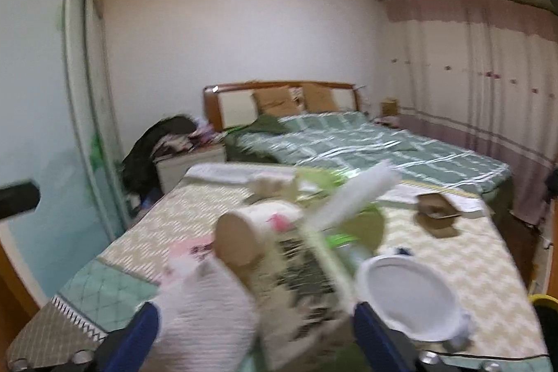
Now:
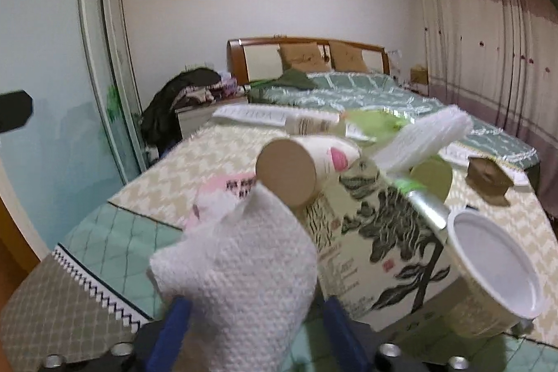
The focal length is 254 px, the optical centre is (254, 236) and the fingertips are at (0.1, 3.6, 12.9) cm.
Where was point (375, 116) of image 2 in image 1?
[320, 175]
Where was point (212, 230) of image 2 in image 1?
[178, 289]
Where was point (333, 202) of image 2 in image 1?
[271, 261]
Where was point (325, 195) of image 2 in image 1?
[266, 255]
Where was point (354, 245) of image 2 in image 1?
[281, 295]
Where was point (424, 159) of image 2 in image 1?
[358, 212]
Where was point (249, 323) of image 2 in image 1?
[203, 351]
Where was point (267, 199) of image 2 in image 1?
[213, 266]
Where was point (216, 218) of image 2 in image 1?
[181, 278]
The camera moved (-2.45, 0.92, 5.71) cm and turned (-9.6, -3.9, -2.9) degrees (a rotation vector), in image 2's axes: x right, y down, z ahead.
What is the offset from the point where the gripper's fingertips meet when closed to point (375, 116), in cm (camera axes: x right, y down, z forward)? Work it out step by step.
In image 1: (320, 175)
Lens distortion: too large to triangulate
Depth by eye ≈ 25.4 cm
Right of the camera ≈ 14.5 cm
Down from the camera ≈ -14.3 cm
Offset = (right, down, depth) - fingertips = (14.5, -14.3, 25.4) - (0.1, 3.6, 12.9) = (14.4, -17.9, 12.5) cm
Between the fingers? no
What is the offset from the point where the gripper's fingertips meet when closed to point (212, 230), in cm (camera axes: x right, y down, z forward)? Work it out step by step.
In image 1: (178, 289)
Lens distortion: too large to triangulate
Depth by eye ≈ 14.6 cm
Right of the camera = (x - centre x) × depth / focal length = (212 - 254) × 14.6 / 254 = -2.4 cm
Down from the camera = (y - centre y) × depth / focal length = (230 - 236) × 14.6 / 254 = -0.3 cm
Offset = (right, down, depth) - fingertips = (-2.4, -0.3, 14.6) - (0.1, 3.6, 12.9) = (-2.5, -3.9, 1.7) cm
Between the fingers? no
